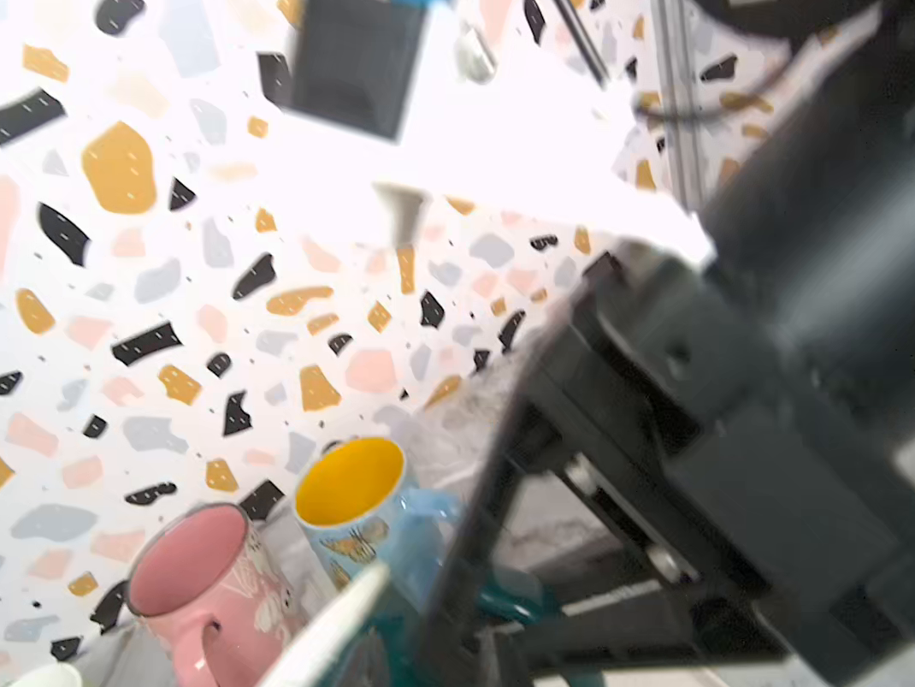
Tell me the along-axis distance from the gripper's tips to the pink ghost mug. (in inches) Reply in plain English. It's 7.7 inches.
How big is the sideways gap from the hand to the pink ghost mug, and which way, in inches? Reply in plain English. For the pink ghost mug: 5.4 inches left.
